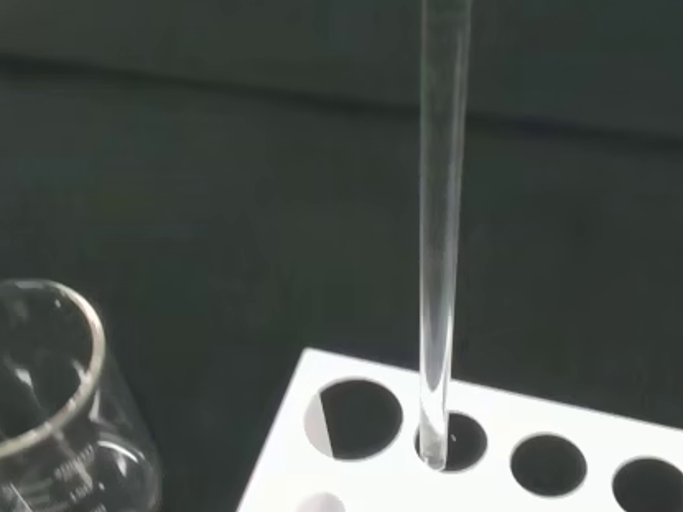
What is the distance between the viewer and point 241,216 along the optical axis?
1.612 feet

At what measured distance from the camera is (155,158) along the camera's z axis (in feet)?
1.718

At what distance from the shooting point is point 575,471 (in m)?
0.307

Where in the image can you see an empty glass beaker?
(22, 422)

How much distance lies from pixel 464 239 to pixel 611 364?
9.0 cm

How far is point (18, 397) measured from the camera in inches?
14.87

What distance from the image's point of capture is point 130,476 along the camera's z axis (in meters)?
0.366

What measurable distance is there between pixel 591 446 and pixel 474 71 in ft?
0.951

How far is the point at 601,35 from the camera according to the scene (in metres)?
0.554

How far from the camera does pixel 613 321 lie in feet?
1.419

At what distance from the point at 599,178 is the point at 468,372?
0.128m

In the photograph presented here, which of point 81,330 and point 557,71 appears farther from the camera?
point 557,71

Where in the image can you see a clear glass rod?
(443,172)

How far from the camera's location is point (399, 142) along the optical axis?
51.5 centimetres

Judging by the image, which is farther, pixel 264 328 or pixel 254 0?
pixel 254 0

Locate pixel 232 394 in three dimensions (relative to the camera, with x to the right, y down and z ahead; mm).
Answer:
(-46, 59, 426)

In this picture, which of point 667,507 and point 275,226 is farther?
point 275,226

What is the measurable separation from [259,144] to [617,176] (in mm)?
181

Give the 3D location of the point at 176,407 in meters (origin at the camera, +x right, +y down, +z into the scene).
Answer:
(-0.070, 0.064, 0.424)
